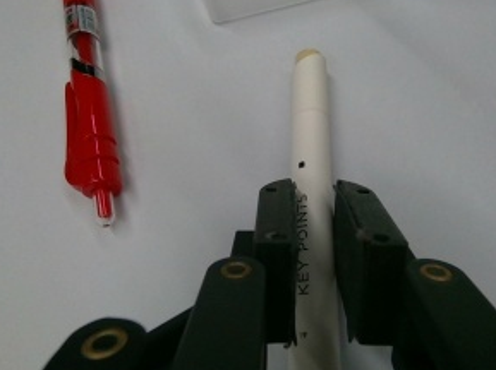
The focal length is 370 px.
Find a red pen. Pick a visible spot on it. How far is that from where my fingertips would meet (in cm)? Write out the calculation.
Where the fingertips would meet: pixel (305, 204), depth ~ 11.2 cm
Red pen: pixel (93, 161), depth ~ 11.7 cm
Ahead = object depth - fingertip depth = 11.7 - 11.2 = 0.5 cm
Right of the fingertips ~ -6.6 cm
Down from the fingertips ~ -1.3 cm
Straight-line distance = sqrt(ahead**2 + right**2 + down**2) = sqrt(0.5**2 + (-6.6)**2 + (-1.3)**2) = 6.7 cm
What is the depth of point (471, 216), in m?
0.116
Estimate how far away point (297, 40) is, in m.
0.151
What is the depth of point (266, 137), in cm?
13.0
